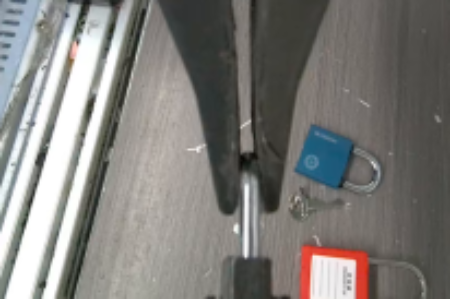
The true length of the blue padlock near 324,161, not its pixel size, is 63 millimetres.
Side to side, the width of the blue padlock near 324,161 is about 36 millimetres.
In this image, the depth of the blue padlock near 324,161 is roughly 276 millimetres.
